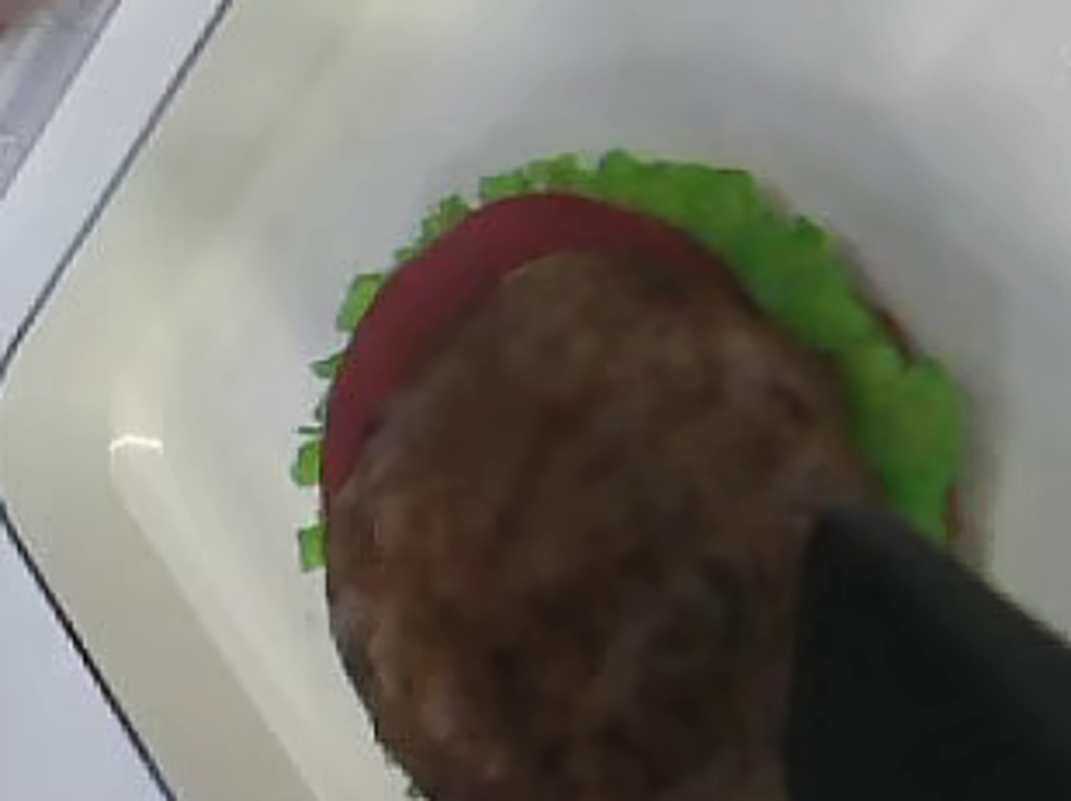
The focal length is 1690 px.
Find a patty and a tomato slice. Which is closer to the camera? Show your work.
Patty: pixel (573, 514), depth ~ 24.5 cm
Tomato slice: pixel (441, 286), depth ~ 27.9 cm
Compare the depths: 24.5 < 27.9
Closer: patty
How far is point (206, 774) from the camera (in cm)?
32.5
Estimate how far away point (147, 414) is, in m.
0.37
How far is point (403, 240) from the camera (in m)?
0.32
